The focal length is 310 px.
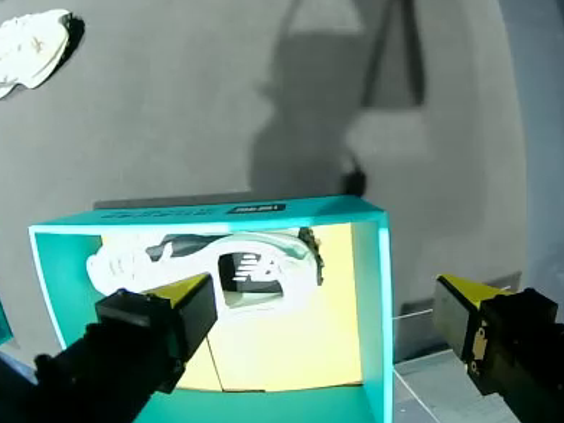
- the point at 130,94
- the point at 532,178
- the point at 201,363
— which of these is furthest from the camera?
the point at 532,178

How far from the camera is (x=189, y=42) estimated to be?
34.9 cm

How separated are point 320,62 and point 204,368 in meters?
0.459

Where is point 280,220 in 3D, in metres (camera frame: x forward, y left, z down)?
(0.237, 0.001, 0.007)

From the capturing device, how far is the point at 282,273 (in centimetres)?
29.3

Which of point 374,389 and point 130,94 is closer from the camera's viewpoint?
point 374,389

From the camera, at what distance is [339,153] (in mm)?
360

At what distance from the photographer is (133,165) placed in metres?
0.378

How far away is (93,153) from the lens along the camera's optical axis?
0.380 metres

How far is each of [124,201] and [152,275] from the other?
135mm

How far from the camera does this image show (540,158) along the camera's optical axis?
97.2cm

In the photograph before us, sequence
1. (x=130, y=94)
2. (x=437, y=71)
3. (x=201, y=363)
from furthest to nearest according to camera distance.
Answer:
(x=201, y=363) → (x=130, y=94) → (x=437, y=71)

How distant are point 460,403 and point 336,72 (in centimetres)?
55.5

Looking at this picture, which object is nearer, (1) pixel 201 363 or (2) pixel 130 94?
(2) pixel 130 94

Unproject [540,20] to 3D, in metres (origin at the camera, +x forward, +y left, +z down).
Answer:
(0.877, -1.253, -0.924)

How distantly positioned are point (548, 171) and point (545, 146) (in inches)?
4.55

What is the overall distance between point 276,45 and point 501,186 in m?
0.371

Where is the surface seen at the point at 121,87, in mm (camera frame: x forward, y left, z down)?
(363, 234, -161)

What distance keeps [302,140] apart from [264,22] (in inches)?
6.50

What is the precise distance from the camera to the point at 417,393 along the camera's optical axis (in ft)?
1.285

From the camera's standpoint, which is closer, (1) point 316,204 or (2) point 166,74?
(1) point 316,204

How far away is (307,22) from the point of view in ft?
1.103

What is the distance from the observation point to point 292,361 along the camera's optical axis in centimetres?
40.0
